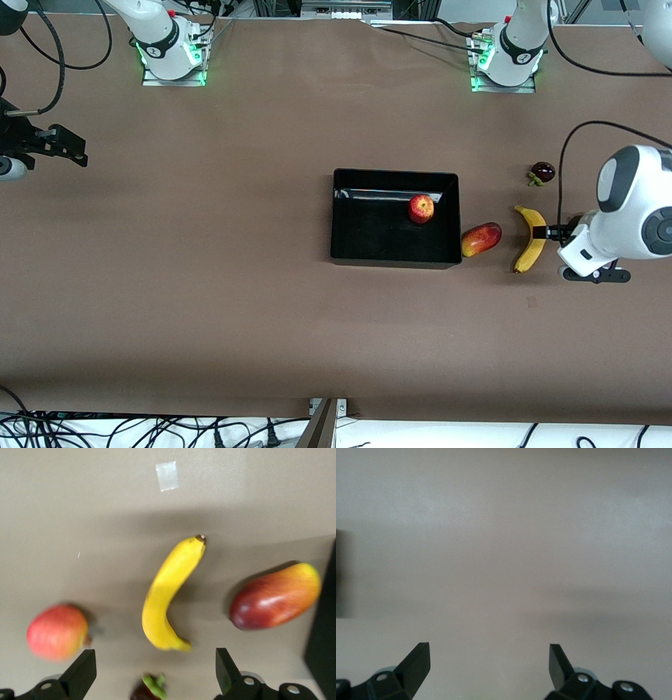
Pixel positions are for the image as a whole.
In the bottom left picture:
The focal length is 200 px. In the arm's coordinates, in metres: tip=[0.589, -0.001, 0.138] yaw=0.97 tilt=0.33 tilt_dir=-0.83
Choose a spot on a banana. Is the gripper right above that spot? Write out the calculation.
Banana: pixel (168, 597)
Where the gripper would land: (167, 591)
Gap right in the image ≈ 0.001 m
Gap up in the image ≈ -0.012 m
Image right, in the arm's axes = (cos(yaw), sin(yaw)) = (cos(0.97), sin(0.97)) = (0.565, 0.825)
Image up, in the arm's axes = (-sin(yaw), cos(yaw)) = (-0.825, 0.565)
Move = gap right × image right + gap up × image up = 0.001 × (0.565, 0.825) + (-0.012) × (-0.825, 0.565) = (0.010, -0.006) m
Goal = tip + move = (0.589, -0.001) + (0.010, -0.006) = (0.599, -0.007) m
Length of the move = √(0.010² + (-0.006)²) = 0.012 m
Lined up (within 0.02 m)? 0.012 < 0.02, so yes
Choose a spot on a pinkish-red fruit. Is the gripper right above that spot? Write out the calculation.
Pinkish-red fruit: pixel (57, 632)
Where the gripper would land: (167, 591)
Gap right in the image ≈ -0.148 m
Gap up in the image ≈ -0.053 m
Image right, in the arm's axes = (cos(yaw), sin(yaw)) = (cos(0.97), sin(0.97)) = (0.565, 0.825)
Image up, in the arm's axes = (-sin(yaw), cos(yaw)) = (-0.825, 0.565)
Move = gap right × image right + gap up × image up = -0.148 × (0.565, 0.825) + (-0.053) × (-0.825, 0.565) = (-0.040, -0.152) m
Goal = tip + move = (0.589, -0.001) + (-0.040, -0.152) = (0.549, -0.153) m
Length of the move = √((-0.040)² + (-0.152)²) = 0.157 m
Lined up (within 0.02 m)? 0.157 ≥ 0.02, so no
